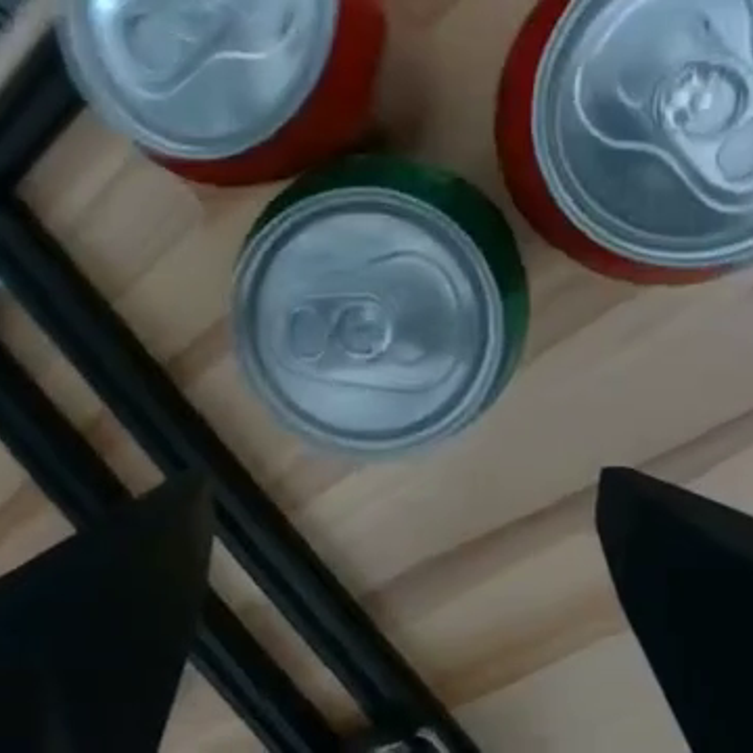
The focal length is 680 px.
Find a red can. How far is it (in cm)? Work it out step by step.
Location: (233, 82)
Endpoints: (84, 93), (373, 93)
Size in the image = 373 - 84 = 289 px
True size ≈ 5.7 cm
Depth = focal length × true size / size in the image = 680 × 5.7 / 289 = 13.4 cm
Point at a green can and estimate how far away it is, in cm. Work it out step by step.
Location: (381, 281)
Endpoints: (380, 157), (380, 454)
Size in the image = 454 - 157 = 297 px
True size ≈ 6.0 cm
Depth = focal length × true size / size in the image = 680 × 6.0 / 297 = 13.7 cm
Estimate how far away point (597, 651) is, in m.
0.278
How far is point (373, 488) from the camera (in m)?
0.280
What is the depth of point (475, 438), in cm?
26.4
